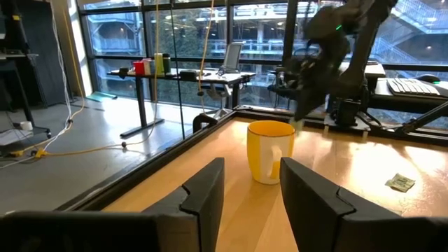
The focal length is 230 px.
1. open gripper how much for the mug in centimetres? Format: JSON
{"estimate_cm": 7.9}
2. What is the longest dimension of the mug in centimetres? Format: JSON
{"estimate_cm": 12.4}
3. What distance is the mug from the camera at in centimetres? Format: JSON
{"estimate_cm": 38.2}
